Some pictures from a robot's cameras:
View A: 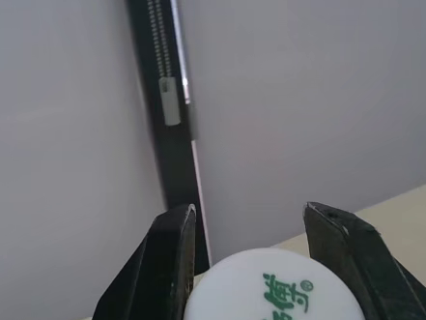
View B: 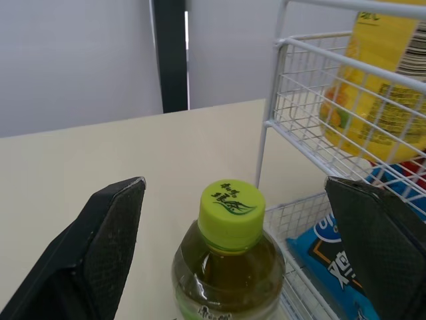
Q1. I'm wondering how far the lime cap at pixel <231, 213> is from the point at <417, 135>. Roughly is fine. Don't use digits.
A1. four inches

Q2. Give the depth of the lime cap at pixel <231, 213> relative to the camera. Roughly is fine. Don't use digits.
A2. four inches

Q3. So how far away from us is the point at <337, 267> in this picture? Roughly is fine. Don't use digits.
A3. eight inches

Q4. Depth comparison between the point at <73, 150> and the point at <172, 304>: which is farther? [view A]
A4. the point at <73, 150>

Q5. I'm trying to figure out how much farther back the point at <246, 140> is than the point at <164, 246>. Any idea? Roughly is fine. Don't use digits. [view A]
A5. twenty-six inches

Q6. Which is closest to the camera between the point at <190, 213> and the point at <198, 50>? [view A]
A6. the point at <190, 213>

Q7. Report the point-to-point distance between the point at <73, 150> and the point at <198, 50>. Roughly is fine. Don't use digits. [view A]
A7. ten inches

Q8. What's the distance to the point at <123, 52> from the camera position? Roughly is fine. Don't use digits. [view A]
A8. twenty-three inches

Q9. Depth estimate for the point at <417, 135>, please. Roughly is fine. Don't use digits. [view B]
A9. five inches

